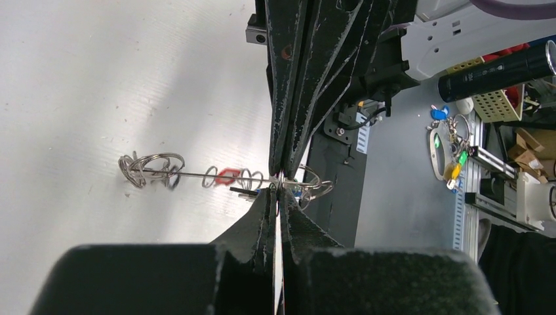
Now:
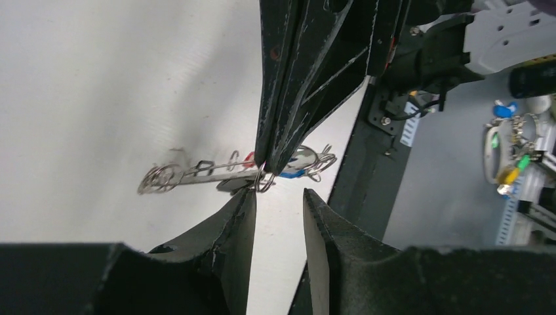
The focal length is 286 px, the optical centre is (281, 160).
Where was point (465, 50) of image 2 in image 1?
[403, 59]
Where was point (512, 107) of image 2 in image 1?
[445, 110]
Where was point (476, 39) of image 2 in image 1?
[411, 49]
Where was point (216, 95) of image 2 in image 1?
[170, 120]
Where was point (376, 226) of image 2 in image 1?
[346, 234]
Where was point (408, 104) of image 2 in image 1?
[358, 114]
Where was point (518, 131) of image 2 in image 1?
[454, 131]
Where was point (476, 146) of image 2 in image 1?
[422, 147]
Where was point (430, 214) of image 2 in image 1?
[393, 216]
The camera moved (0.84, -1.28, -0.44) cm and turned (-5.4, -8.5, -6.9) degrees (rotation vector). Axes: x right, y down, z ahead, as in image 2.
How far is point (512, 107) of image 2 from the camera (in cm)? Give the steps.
In image 1: (445, 110)
Lens distortion: small
Without the rotation = (445, 110) rotated by (5.4, 8.5, 6.9) degrees = (519, 100)
Parallax in x = 519 - 512 = 7 px, too small to triangulate
Depth by eye: about 61.7 cm
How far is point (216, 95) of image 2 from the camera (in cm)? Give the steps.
In image 1: (170, 120)
Lens distortion: small
Without the rotation = (170, 120) rotated by (5.4, 8.5, 6.9) degrees = (222, 84)
Parallax in y = 84 - 95 = -11 px
Pixels from centre = 84 - 160 = -76 px
Depth = (focal length * move down - pixels from centre * move ahead) / parallax = (286 * (-1.28) - (-76) * (-0.44)) / (-11) = (-366.08 - 33.44) / (-11) = -399.52 / (-11) = 36.3 cm
